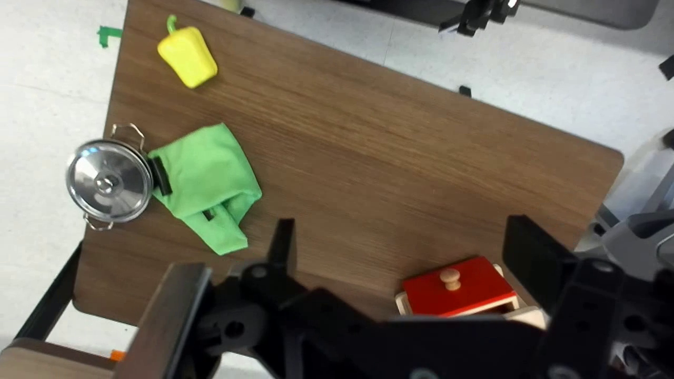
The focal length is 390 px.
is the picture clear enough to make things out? yes, it's a bit soft but the objects are easy to make out.
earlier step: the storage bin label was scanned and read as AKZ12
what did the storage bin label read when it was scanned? AKZ12
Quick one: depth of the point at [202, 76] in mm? 443 millimetres
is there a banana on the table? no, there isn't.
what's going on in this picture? a wrist or gripper camera looks down at a brown wooden table with a few colourful objects and a shiny metal pot around it.
